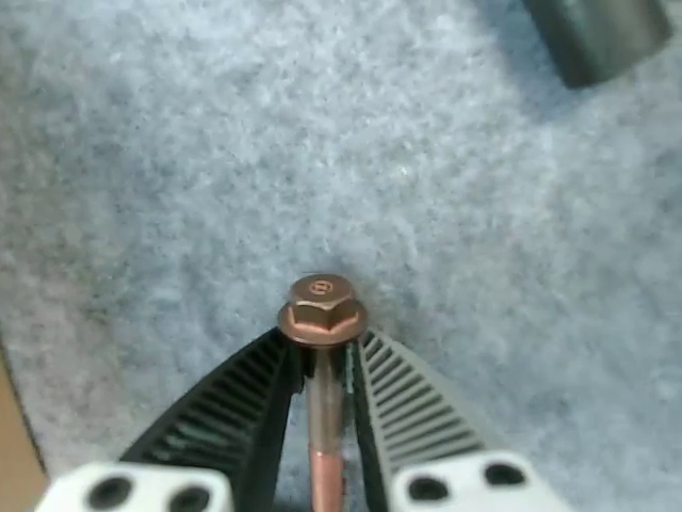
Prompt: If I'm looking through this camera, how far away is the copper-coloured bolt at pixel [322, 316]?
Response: Roughly 10.3 cm from the viewpoint.

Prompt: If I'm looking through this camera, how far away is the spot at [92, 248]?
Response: Roughly 11.8 cm from the viewpoint.

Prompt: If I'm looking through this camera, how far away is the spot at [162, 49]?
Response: Roughly 9.9 cm from the viewpoint.

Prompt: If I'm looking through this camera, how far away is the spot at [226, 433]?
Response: Roughly 8.9 cm from the viewpoint.

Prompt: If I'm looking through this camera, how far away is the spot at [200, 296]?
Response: Roughly 12.1 cm from the viewpoint.

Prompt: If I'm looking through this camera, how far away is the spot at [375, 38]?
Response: Roughly 9.5 cm from the viewpoint.

